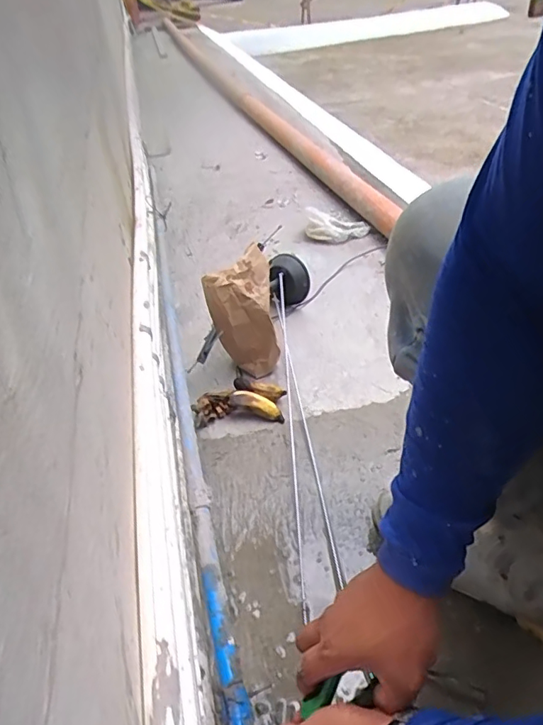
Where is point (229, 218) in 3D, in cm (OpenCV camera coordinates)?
(-13.3, -45.3, 160.0)

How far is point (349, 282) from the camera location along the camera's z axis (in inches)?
49.97

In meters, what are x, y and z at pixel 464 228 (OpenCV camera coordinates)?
(0.129, -0.090, 0.340)

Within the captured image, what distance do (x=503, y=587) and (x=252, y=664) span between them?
30.1 cm

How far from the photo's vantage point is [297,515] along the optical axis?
2.461 feet

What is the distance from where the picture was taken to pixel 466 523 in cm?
37.5

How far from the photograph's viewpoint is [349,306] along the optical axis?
3.943ft

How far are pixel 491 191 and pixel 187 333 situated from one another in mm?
897

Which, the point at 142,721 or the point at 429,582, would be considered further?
the point at 429,582

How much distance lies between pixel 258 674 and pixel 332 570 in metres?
0.153

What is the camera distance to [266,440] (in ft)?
2.876

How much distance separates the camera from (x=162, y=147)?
192.4 centimetres

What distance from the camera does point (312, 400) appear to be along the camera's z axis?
947mm

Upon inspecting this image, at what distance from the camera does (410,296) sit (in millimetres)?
498

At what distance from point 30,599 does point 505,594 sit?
0.534 meters

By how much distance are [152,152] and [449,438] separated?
71.28 inches

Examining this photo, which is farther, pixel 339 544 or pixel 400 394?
pixel 400 394

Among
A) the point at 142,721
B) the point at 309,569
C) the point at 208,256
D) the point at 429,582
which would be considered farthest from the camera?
the point at 208,256

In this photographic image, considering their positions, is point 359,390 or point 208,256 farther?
point 208,256

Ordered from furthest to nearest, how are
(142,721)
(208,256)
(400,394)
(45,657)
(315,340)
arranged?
(208,256) > (315,340) > (400,394) > (142,721) > (45,657)

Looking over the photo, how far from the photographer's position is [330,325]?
1.143 metres

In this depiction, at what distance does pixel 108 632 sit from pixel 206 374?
71.6cm

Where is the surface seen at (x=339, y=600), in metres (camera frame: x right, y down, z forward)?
(0.060, 0.207, 0.442)
